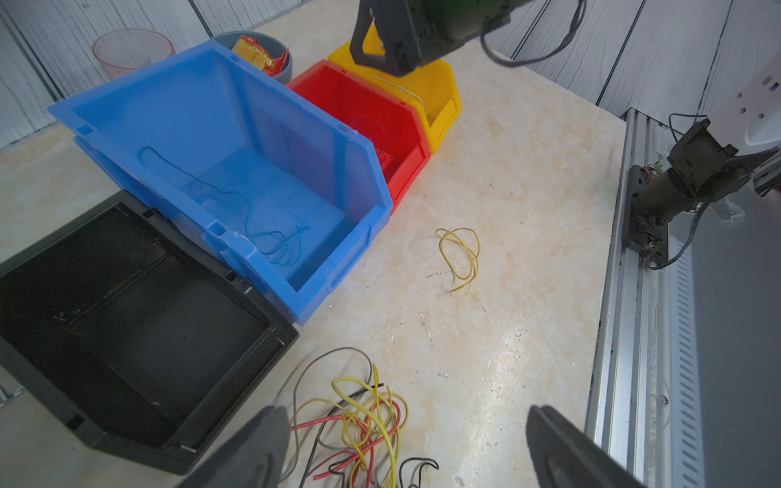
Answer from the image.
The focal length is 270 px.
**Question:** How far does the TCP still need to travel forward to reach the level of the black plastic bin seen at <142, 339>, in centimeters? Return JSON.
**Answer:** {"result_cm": 12.6}

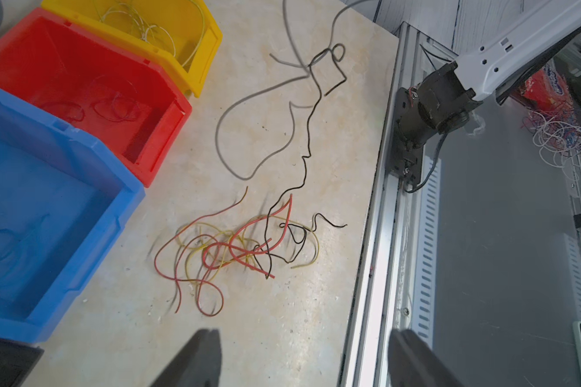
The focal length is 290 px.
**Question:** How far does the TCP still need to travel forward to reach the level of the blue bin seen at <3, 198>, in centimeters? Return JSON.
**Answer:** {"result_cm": 19.9}

